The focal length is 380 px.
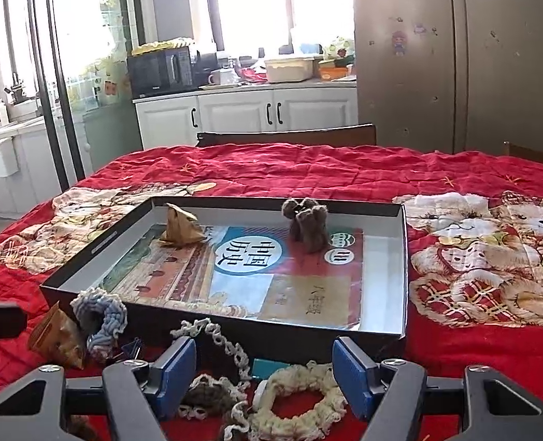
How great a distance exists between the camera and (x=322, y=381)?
231 millimetres

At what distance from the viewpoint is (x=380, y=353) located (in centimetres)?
23.0

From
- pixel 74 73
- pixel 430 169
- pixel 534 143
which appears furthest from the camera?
pixel 74 73

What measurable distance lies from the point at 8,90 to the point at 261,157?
12.141 feet

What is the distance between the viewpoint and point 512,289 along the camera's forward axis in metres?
0.31

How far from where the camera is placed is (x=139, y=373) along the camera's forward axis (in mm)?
87

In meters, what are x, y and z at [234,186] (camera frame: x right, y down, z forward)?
(-0.057, -0.053, 0.602)

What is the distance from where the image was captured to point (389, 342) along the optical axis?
0.23 m

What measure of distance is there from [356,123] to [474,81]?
68.1 centimetres

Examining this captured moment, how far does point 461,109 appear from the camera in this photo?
1337 millimetres

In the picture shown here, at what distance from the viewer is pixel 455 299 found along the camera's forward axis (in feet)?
1.02

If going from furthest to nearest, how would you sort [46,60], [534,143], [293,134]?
1. [46,60]
2. [534,143]
3. [293,134]

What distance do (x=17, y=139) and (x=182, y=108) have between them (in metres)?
1.42

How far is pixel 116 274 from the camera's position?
387 millimetres

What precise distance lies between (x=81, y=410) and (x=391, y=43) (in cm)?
153.8

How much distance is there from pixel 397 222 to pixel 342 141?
21.07 inches

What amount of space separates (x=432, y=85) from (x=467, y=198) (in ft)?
3.44

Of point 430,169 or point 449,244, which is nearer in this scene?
point 449,244

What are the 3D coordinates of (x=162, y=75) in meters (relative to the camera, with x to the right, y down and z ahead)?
(-0.631, -0.862, 2.105)

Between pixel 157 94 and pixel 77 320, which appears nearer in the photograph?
pixel 77 320

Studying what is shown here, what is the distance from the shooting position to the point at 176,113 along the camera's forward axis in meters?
2.15

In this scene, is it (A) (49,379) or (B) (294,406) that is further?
(B) (294,406)

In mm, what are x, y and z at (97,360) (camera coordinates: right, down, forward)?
(-139, 109, 271)
